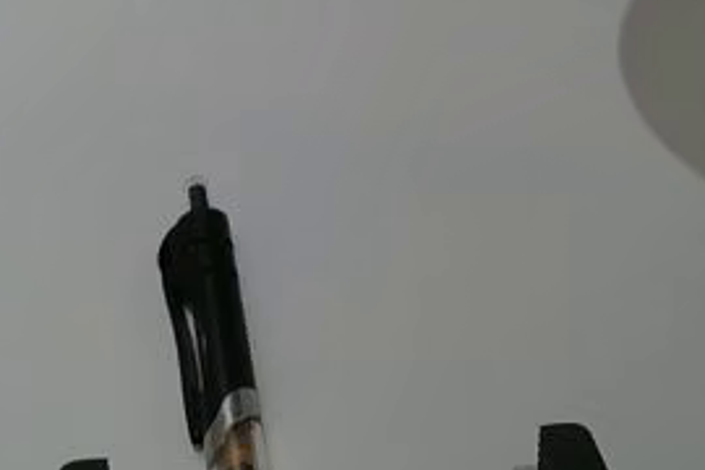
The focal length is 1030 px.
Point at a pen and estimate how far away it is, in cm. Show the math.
Position in the image: (197, 254)
Opposite edges: (196, 447), (262, 436)
Size in the image = √((262 - 196)² + (447 - 436)²) = 67 px
Physical size ≈ 1.3 cm
Distance = focal length · physical size / size in the image = 1030 · 1.3 / 67 = 20.0 cm
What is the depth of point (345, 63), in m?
0.262
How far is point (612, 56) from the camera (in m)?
0.260
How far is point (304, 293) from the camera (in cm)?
22.4
